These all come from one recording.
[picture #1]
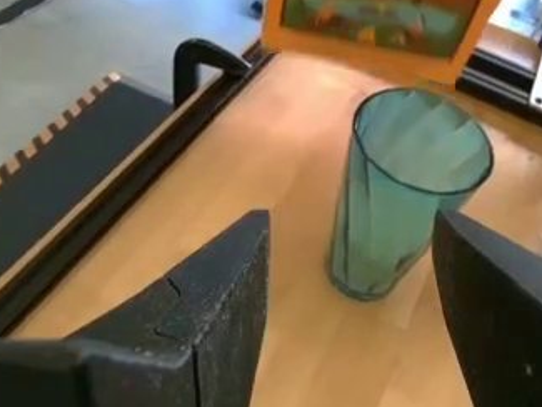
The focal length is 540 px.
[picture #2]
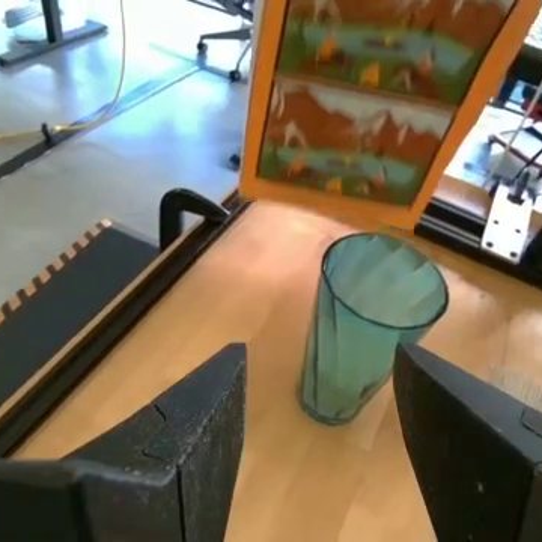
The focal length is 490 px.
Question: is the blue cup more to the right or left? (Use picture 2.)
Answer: Right

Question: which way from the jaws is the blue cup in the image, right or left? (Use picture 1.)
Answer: Right

